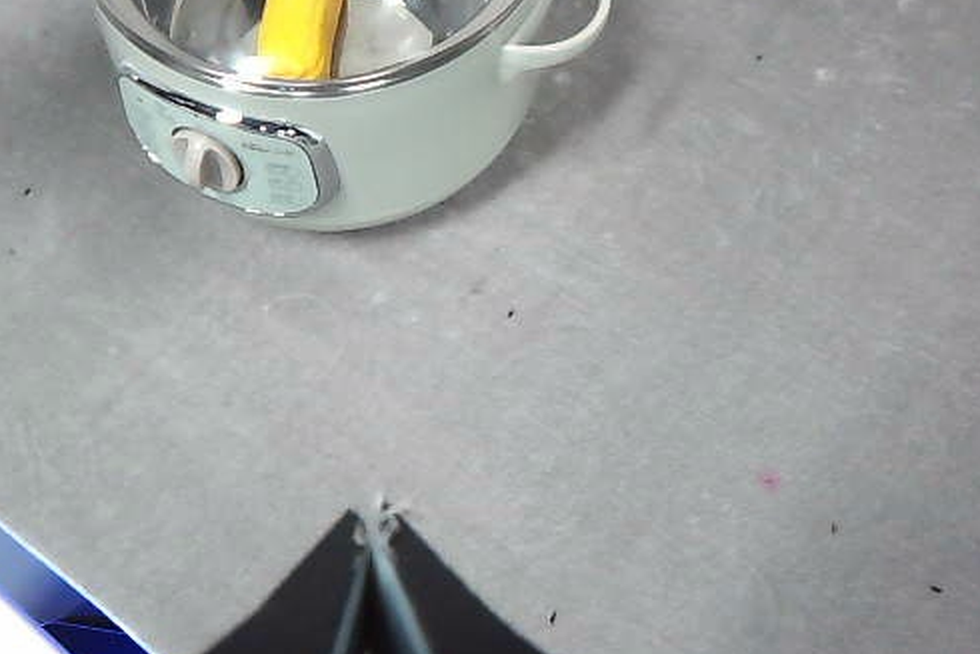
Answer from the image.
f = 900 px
The breadth of the knob located at (211, 169) is about 1.2 inches.
Looking through the camera, the knob located at (211, 169) is about 17.9 inches away.
